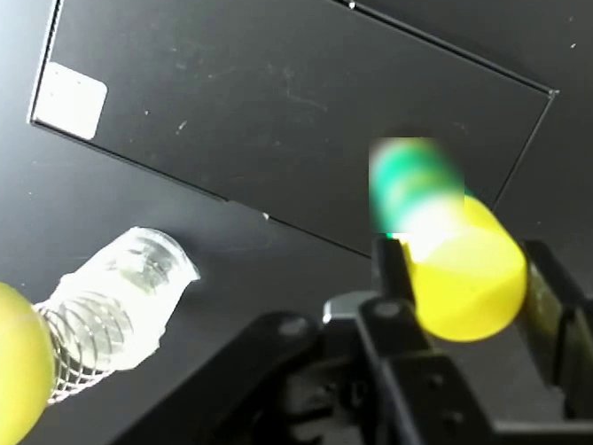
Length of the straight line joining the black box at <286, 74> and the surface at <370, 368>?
Close to 17.6 centimeters.

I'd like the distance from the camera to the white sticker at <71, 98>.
About 28.1 centimeters.

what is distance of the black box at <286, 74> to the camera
I'd estimate 26.4 centimeters.

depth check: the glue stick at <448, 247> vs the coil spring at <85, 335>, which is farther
The coil spring, by depth.

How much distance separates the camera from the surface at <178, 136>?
Estimated at 28.1 centimeters.

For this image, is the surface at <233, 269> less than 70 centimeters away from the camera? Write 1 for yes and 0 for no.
1

